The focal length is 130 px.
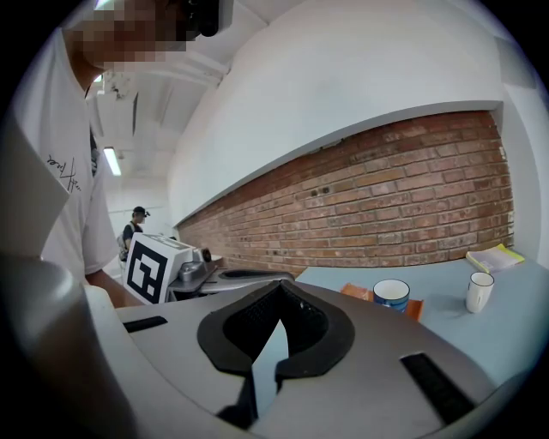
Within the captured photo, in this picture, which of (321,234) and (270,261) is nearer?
(321,234)

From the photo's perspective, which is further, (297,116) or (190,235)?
(190,235)

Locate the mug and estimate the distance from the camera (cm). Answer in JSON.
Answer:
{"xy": [390, 295], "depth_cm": 18.9}

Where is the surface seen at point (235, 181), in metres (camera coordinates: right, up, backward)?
(-0.334, 0.288, -0.929)

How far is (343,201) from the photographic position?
0.625m

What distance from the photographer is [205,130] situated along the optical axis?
3.934 ft

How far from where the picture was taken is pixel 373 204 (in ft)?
1.758

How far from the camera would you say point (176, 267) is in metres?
0.104

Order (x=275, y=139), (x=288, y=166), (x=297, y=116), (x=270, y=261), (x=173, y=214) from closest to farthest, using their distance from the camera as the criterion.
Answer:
(x=297, y=116) → (x=275, y=139) → (x=288, y=166) → (x=270, y=261) → (x=173, y=214)

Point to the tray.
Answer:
(414, 308)

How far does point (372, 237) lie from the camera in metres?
0.554

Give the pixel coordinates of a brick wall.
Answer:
(403, 198)

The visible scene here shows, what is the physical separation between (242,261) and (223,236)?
15.70 inches

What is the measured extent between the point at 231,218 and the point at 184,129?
6.944 feet

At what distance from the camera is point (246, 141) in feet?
2.635

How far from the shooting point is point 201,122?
50.45 inches

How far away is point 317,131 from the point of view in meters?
0.516

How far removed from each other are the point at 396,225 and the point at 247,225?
1.046 metres

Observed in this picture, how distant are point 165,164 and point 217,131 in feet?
9.905

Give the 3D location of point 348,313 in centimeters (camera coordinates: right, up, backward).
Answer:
(3.8, -5.3, -5.8)

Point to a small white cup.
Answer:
[480, 291]
